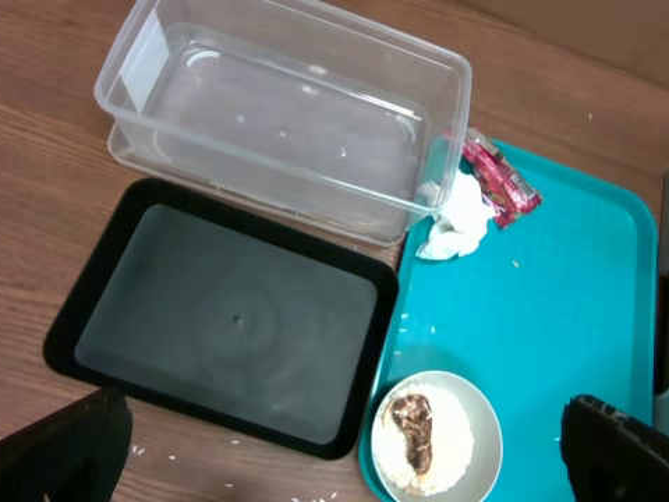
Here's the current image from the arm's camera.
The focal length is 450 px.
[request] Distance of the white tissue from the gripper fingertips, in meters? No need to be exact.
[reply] 0.40
